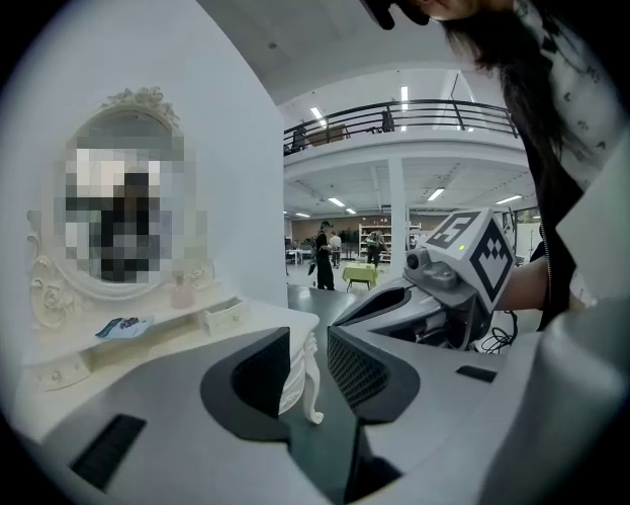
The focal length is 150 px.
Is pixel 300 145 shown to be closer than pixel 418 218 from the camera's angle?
Yes

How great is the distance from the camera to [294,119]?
3.812 meters

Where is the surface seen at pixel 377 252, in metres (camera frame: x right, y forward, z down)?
(1.979, 4.620, 0.001)

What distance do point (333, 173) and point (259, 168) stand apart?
2674 mm

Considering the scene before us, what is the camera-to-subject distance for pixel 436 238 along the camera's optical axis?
0.133 meters

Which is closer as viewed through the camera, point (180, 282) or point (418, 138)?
point (180, 282)

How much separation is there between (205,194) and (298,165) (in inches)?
115.07

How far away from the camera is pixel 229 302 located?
0.493 metres

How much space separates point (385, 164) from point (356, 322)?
304.2 centimetres

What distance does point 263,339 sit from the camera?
0.278 feet

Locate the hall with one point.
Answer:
[322,259]

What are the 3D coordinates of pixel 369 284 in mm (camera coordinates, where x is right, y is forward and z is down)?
(1225, 3278, 728)

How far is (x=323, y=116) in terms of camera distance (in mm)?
2662

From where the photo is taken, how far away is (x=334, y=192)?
4290 millimetres

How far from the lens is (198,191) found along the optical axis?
0.478 meters

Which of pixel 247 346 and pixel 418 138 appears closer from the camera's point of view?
pixel 247 346

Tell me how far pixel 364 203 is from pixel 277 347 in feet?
16.788

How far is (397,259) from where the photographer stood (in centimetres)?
236.0
